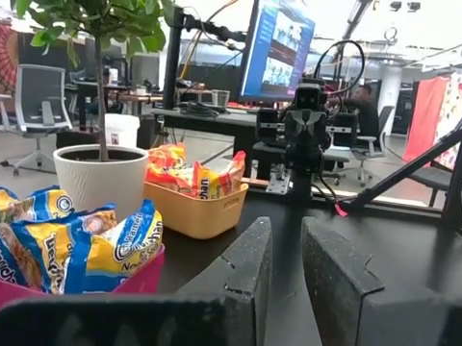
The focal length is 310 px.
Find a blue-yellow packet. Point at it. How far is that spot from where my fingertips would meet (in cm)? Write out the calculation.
Where the fingertips would meet: pixel (287, 230), depth: about 11.0 cm
Blue-yellow packet: pixel (119, 250), depth: about 29.2 cm
Forward = object depth - fingertip depth = 29.2 - 11.0 = 18.2 cm
Right of the fingertips: about -14.1 cm
Down from the fingertips: about 5.1 cm
Total distance = sqrt(forward^2 + right^2 + down^2) = sqrt(18.2^2 + (-14.1)^2 + 5.1^2) = 23.6 cm
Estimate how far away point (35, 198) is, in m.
0.315
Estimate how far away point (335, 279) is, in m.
0.072
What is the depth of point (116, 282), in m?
0.290
